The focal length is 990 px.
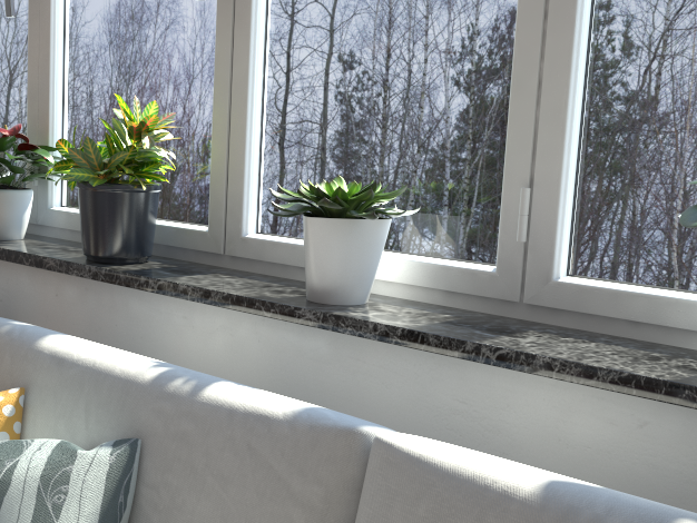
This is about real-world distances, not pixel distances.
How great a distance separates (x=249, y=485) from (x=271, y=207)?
913 mm

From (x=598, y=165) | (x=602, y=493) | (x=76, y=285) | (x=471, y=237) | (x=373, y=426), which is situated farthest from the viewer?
(x=76, y=285)

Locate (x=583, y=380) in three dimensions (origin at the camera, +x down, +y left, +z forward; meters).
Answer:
(0.17, -0.34, 1.44)

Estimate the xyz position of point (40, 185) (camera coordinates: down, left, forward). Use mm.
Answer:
(-213, 855, 2696)

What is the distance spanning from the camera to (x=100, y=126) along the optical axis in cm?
257

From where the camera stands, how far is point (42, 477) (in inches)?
57.4

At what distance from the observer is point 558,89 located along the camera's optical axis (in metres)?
1.71

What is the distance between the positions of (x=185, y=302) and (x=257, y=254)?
0.23 meters

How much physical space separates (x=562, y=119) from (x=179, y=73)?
103 cm

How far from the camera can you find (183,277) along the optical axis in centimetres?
206

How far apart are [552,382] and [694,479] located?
0.78ft

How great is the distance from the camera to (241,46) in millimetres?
2180

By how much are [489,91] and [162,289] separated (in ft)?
2.50

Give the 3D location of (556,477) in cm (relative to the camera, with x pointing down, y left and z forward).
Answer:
(26, -25, 122)

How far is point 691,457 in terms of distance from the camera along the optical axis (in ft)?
4.54

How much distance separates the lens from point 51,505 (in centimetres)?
144

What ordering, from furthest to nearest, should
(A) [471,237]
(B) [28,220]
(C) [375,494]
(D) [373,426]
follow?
(B) [28,220]
(A) [471,237]
(D) [373,426]
(C) [375,494]

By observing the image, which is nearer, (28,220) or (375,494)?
(375,494)

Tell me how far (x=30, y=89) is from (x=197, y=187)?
697 mm

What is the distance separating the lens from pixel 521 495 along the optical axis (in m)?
1.19

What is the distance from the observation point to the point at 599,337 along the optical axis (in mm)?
1658

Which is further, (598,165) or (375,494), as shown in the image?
(598,165)

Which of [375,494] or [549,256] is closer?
[375,494]
